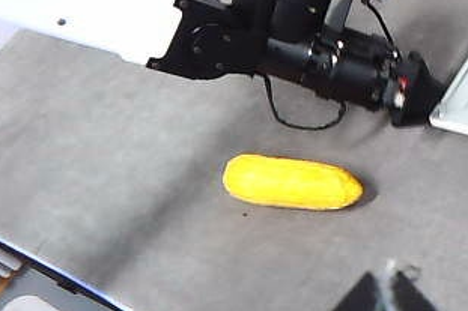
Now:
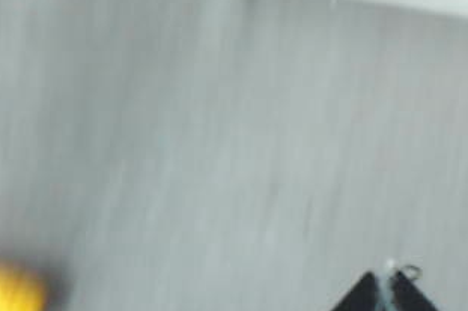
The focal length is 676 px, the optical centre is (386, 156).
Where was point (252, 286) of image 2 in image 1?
out of view
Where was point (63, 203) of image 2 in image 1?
[376, 143]
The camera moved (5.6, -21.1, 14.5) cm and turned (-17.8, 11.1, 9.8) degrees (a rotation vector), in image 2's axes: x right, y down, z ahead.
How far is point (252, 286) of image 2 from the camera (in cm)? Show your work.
Match in image 1: out of view, so can't triangulate
Depth ~ 37.7 cm
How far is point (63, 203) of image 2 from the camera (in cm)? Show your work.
Match in image 1: (376, 143)
Lens distortion: small
Without the rotation = (376, 143) rotated by (17.8, -11.1, -9.8) degrees = (217, -64)
Disparity in y = -64 - 203 = -267 px
Pixels from centre = -64 - 156 = -220 px
Depth = (focal length * move down - pixels from centre * move ahead) / disparity = (676 * (-21.1) - (-220) * 14.5) / (-267) = (-14263.6 - (-3190)) / (-267) = -11073.6 / (-267) = 41.5 cm
